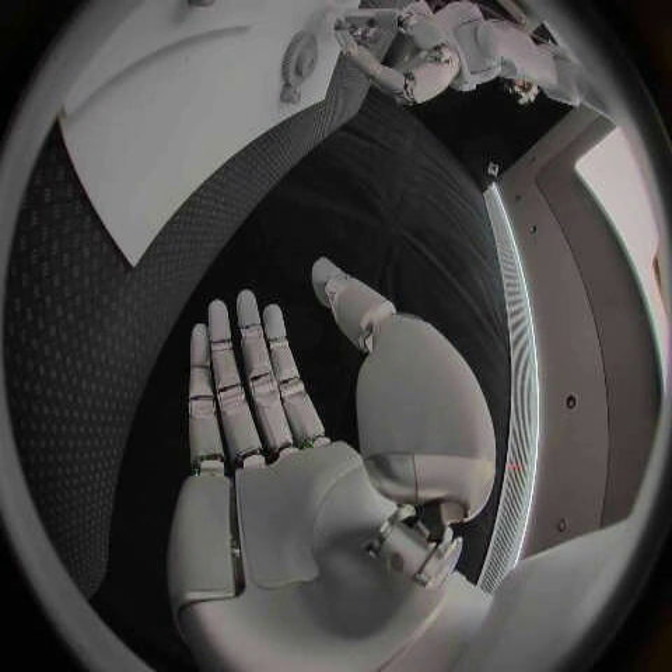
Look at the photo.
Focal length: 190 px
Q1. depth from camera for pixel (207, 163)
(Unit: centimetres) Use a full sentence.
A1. The estimated depth of pixel (207, 163) from the camera is 12.8 cm.

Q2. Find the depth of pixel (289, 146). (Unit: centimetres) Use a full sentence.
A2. Relative to the camera, pixel (289, 146) sits at a depth of 25.6 cm.

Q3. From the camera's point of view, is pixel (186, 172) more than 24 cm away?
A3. Nope

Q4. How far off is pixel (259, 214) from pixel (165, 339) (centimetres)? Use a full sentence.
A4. Pixel (165, 339) and pixel (259, 214) sit about 21.7 cm from each other.

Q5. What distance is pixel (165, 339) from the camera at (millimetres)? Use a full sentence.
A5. The camera sees pixel (165, 339) at a depth of 194 mm.

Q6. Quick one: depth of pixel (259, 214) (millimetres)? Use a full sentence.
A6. The camera sees pixel (259, 214) at a depth of 285 mm.

